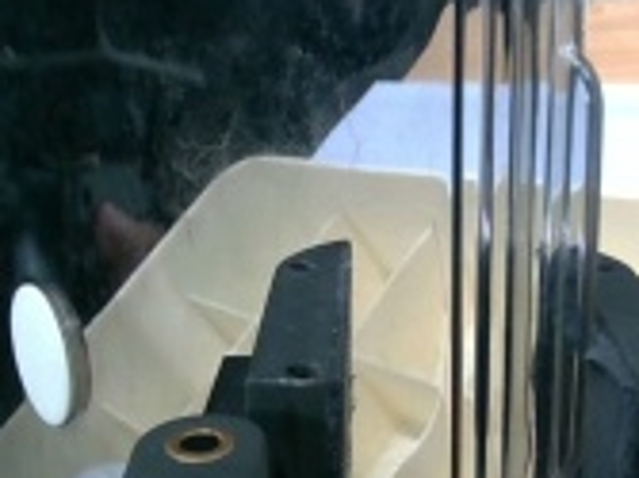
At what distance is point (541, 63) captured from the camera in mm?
80

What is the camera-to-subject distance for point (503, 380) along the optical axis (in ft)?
0.274

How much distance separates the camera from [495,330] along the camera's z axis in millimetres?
83

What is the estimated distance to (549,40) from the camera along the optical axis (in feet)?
0.263

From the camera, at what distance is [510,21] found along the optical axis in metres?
0.080

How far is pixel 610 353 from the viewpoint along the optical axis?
0.081m

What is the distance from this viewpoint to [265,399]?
2.93 inches

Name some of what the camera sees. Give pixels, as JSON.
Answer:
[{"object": "lid", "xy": [200, 70]}]
